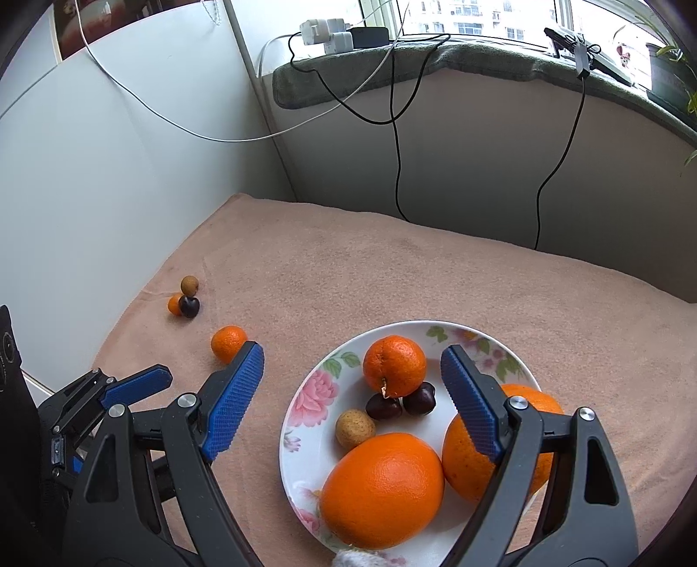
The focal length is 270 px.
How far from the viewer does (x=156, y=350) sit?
256 millimetres

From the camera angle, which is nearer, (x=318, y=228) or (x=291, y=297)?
(x=291, y=297)

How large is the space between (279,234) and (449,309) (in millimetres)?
230

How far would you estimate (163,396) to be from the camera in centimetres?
21.5

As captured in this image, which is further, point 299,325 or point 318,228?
point 318,228

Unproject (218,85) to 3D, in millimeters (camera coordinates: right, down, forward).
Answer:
(-225, -324, 333)

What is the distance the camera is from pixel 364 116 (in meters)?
0.358

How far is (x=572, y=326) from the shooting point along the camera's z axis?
17.8 centimetres

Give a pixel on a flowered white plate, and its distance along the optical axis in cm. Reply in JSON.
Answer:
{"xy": [305, 406], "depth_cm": 16.8}

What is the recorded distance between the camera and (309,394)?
0.172 metres

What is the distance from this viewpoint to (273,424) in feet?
0.615

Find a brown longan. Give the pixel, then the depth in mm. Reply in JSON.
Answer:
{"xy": [355, 428], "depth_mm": 152}

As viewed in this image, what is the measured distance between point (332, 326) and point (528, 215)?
330 millimetres

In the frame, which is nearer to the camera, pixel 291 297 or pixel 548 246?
pixel 291 297

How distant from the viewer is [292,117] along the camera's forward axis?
0.423 meters

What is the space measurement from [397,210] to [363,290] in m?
0.253

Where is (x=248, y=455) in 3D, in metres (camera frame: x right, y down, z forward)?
(-0.082, 0.145, 0.169)

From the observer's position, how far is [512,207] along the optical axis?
34.1cm

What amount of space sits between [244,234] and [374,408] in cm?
29.7

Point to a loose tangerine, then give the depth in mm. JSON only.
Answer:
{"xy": [228, 343], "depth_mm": 219}
